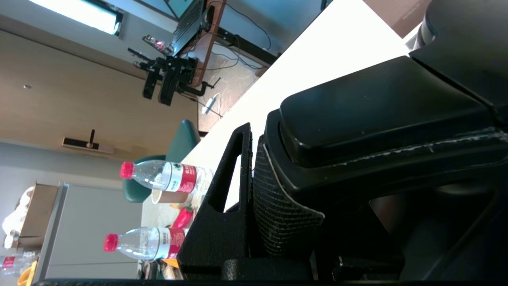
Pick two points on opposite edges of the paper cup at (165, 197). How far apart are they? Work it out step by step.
Actual size ≈ 10.7 cm
Edge pixels: (151, 197), (191, 197)
Size in pixels = 191 − 151 = 40 px
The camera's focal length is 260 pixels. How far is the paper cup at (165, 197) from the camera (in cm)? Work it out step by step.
Distance = focal length × actual size / size in pixels = 260 × 10.7 / 40 = 69.5 cm
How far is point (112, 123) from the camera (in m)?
2.35
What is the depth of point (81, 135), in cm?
215.0
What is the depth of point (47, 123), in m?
2.04
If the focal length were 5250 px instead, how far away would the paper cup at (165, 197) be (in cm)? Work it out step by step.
Distance = focal length × actual size / size in pixels = 5250 × 10.7 / 40 = 1404.4 cm
